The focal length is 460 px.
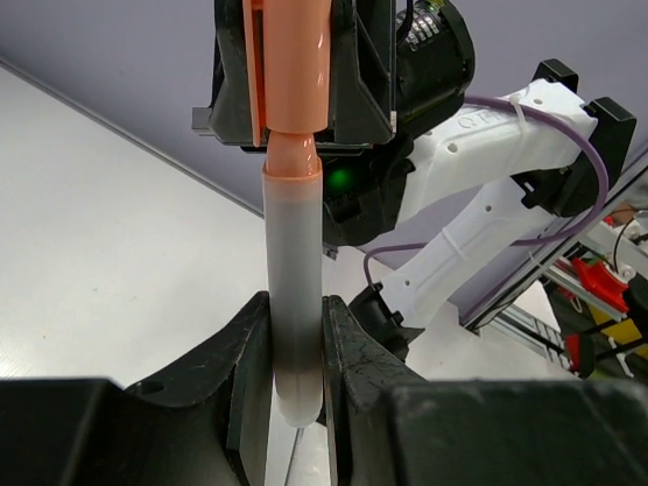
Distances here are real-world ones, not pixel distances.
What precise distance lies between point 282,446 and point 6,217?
55.1 cm

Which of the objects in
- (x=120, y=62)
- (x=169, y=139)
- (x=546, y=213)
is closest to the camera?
(x=546, y=213)

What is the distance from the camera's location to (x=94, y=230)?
57.7 cm

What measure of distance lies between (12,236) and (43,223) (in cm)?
4.1

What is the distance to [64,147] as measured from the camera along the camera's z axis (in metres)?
0.659

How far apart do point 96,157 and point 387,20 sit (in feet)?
2.049

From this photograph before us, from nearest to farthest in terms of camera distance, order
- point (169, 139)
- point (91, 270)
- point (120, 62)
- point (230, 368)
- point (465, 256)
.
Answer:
point (230, 368) < point (465, 256) < point (91, 270) < point (120, 62) < point (169, 139)

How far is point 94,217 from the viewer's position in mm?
593

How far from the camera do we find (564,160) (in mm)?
388

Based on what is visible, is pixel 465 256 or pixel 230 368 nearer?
pixel 230 368

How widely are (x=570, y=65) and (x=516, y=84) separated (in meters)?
0.071

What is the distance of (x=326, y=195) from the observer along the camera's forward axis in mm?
291

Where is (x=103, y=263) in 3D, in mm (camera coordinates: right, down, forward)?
(-268, 26, 546)

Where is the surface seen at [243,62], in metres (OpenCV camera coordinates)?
(-0.019, -0.043, 0.108)

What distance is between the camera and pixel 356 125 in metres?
0.157

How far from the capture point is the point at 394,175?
302 mm

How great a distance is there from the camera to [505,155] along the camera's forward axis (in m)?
0.360

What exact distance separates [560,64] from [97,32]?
2.232 feet

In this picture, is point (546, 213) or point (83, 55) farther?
point (83, 55)

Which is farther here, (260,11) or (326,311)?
(326,311)

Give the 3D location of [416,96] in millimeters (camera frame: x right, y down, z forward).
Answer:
(52, -83, 260)

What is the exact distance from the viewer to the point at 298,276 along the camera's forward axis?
0.371 ft

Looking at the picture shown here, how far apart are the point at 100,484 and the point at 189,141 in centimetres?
82.1
